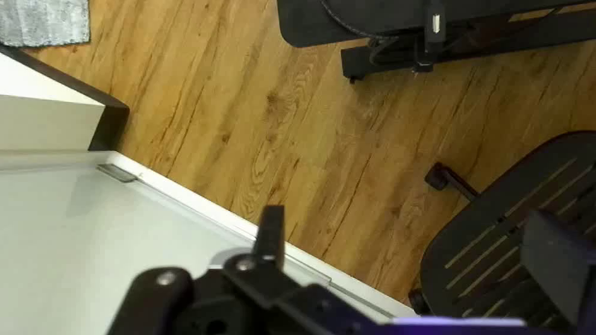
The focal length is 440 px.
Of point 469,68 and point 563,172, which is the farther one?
point 469,68

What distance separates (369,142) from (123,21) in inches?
31.62

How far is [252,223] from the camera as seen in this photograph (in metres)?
1.29

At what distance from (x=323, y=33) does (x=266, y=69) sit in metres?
0.79

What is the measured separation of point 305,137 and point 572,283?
110.9 cm

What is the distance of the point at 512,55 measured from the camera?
108.7 cm

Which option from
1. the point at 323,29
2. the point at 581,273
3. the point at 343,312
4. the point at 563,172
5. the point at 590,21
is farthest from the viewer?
the point at 590,21

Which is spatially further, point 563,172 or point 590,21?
point 590,21

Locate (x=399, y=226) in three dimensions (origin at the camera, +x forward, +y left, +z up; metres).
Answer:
(1.185, -0.275, -0.160)

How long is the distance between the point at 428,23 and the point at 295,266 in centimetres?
89.1

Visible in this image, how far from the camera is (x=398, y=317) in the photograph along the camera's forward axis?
1169 mm

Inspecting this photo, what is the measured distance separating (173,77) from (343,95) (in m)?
0.50

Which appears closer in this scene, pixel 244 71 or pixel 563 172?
pixel 563 172

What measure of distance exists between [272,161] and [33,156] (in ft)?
1.91

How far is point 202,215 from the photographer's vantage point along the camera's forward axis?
134.5cm

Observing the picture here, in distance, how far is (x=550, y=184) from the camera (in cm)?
69.1

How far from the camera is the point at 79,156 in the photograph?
49.37 inches

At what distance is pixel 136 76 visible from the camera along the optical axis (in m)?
1.34

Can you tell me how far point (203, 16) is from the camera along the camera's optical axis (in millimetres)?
1279

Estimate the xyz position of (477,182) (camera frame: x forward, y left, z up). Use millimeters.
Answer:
(1128, -469, -39)

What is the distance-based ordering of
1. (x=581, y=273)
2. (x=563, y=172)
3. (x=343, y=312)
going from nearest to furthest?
(x=343, y=312), (x=581, y=273), (x=563, y=172)

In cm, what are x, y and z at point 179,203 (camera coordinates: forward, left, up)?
(135.9, 35.4, -10.8)

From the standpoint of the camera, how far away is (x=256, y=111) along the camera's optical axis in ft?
4.12
